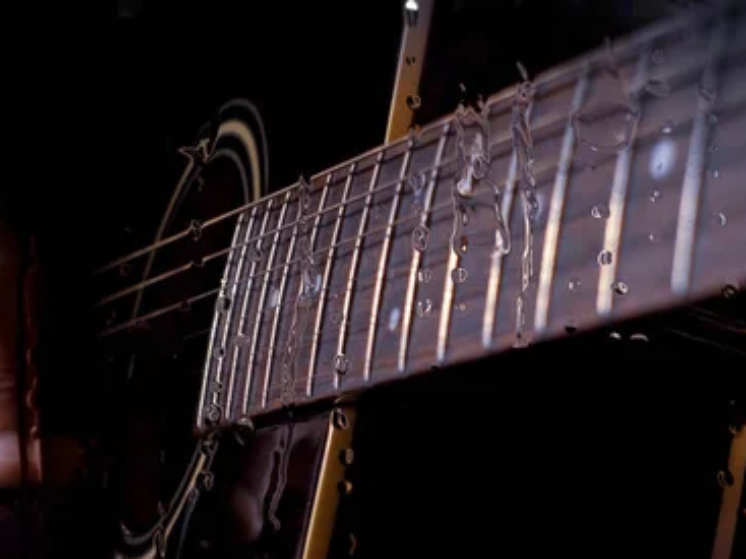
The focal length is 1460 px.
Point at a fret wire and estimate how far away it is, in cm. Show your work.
Pixel: (696, 169)
Opposite edges: (677, 293), (718, 21)
Apparent span = sqrt((718 - 677)**2 + (293 - 21)**2) = 275 px
Actual span ~ 4.9 cm
Depth = focal length * actual span / apparent span = 1460 * 4.9 / 275 = 26.0 cm
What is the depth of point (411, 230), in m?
0.313
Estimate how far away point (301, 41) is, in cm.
36.6
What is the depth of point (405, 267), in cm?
31.2
